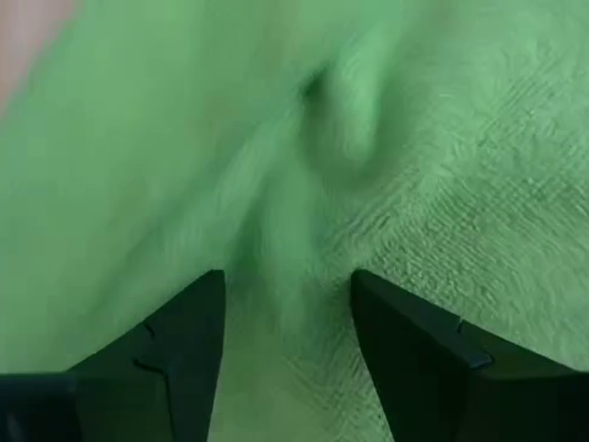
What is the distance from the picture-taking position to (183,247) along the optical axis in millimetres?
105

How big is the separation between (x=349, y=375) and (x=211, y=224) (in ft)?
0.177

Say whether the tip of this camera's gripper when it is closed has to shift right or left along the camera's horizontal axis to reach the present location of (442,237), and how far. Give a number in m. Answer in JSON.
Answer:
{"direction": "right", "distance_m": 0.036}

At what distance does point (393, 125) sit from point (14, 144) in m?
0.105

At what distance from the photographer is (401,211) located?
104mm

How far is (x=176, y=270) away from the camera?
0.346ft

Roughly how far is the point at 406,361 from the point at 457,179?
0.050m

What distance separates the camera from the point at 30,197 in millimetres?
106

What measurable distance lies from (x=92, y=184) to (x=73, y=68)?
1.34 inches

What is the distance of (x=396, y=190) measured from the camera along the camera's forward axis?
0.104 meters

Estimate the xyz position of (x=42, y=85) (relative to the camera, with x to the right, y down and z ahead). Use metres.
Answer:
(-0.072, -0.039, 0.107)

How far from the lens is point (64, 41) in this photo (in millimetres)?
108

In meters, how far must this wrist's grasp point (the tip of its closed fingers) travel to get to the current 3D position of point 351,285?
0.014

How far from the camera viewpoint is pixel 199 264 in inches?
4.18

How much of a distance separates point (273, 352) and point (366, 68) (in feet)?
0.264

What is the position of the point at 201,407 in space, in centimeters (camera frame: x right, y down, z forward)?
(-1.9, 3.7, 7.8)

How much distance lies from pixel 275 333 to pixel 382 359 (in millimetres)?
31

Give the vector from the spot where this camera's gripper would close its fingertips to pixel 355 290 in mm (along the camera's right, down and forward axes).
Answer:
(14, -1, -4)

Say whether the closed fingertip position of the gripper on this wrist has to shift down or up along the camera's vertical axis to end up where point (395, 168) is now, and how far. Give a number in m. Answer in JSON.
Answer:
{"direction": "up", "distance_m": 0.032}

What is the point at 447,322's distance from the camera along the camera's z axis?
0.077 metres

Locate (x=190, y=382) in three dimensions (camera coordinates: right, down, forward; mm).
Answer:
(-18, 28, 68)

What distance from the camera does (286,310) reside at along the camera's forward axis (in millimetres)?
107
